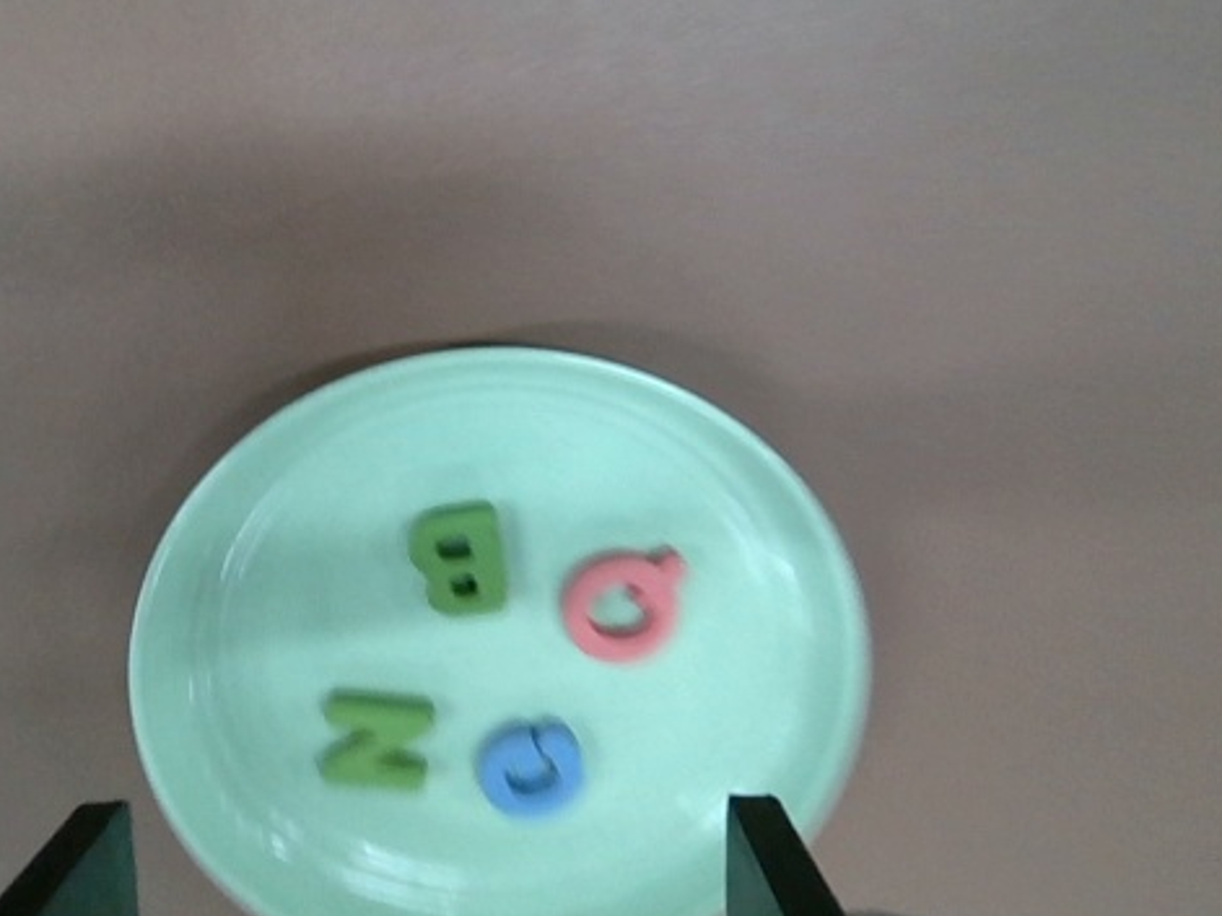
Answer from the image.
Query: If the green plate at 286,590 were tagged 'large' and the small green letter at 452,543 tagged 'small', would the tags be wrong?
Result: No
Query: If the length of the small green letter at 452,543 is found by multiplying the length of the green plate at 286,590 by some factor, would a factor smaller than 1 be wrong?
Result: No
Query: Reading the photo right to left like a line of Arabic text, do you come to the green plate at 286,590 before or after the photo's centre?
Result: After
